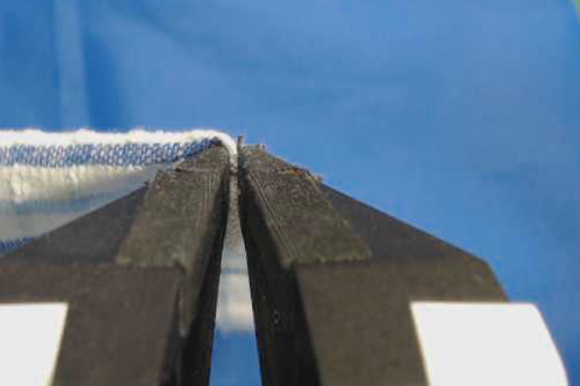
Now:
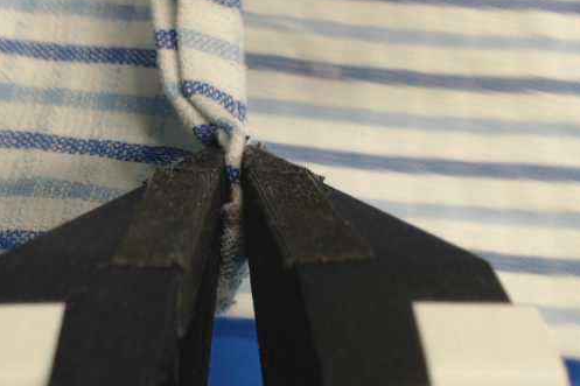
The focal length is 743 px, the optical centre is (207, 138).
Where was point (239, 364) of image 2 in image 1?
out of view
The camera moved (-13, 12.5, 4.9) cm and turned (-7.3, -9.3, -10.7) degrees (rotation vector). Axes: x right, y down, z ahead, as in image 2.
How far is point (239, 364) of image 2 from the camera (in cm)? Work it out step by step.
Same point in image 1: out of view, so can't triangulate
Estimated depth: about 19.6 cm
